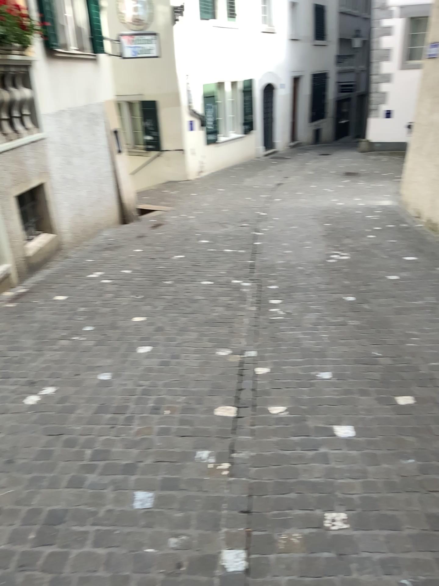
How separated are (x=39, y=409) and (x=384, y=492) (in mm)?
1926

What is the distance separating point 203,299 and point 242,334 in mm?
923

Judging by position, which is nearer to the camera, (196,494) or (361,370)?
(196,494)

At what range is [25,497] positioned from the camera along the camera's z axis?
2152 millimetres

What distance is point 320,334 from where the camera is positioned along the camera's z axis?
383 centimetres

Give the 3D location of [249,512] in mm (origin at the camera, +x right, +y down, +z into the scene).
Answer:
(129, 951, 2043)

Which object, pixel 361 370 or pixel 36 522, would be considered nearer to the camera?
pixel 36 522

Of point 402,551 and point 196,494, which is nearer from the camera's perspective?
point 402,551

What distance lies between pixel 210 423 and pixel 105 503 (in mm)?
770

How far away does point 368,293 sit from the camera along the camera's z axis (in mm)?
4684

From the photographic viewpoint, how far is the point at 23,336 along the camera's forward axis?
12.8 ft

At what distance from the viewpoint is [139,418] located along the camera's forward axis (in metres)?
2.75

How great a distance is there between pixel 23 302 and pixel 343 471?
3.60 metres

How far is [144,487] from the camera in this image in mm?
2201

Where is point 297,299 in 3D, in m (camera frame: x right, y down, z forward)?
(0.75, 0.13, 4.62)

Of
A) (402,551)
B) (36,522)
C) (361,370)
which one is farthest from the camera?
(361,370)

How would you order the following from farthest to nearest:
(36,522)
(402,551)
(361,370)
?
(361,370) → (36,522) → (402,551)

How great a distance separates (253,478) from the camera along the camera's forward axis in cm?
225

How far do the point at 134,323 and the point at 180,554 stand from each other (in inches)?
98.8

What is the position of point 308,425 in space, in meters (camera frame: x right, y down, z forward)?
(0.49, 0.75, 2.63)

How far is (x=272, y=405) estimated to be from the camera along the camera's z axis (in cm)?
287

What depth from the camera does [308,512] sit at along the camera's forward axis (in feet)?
6.62

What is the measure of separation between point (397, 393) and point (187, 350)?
1.51 m
